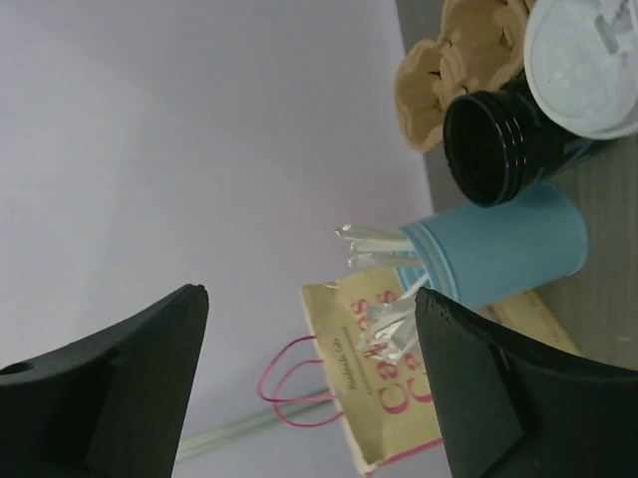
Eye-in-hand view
Right now, the tan pulp cup carrier is 305 mm from the gripper tips.
The distance separating the white lid from the fingertips is 165 mm.
